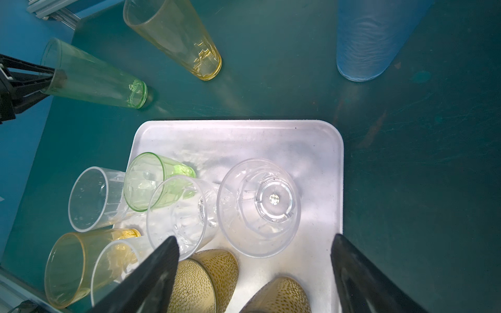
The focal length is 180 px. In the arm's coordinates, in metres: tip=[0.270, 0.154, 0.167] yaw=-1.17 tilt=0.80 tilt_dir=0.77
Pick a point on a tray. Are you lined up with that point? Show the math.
Tray: at (303, 145)
Where the gripper would land if lowered vertically: (290, 221)
Gap right in the picture ≈ 0.023 m
Gap up in the picture ≈ 0.096 m
Picture right, in the arm's axes = (cos(yaw), sin(yaw)) = (cos(-1.17), sin(-1.17)) = (0.390, -0.921)
Picture up, in the arm's axes = (-sin(yaw), cos(yaw)) = (0.921, 0.390)
Move = gap right × picture right + gap up × picture up = 0.023 × (0.390, -0.921) + 0.096 × (0.921, 0.390) = (0.097, 0.016) m
Goal = tip + move = (0.270, 0.154) + (0.097, 0.016) = (0.367, 0.170) m
Distance to move = √(0.097² + 0.016²) = 0.098 m
Lined up (within 0.02 m)? 0.098 ≥ 0.02, so no
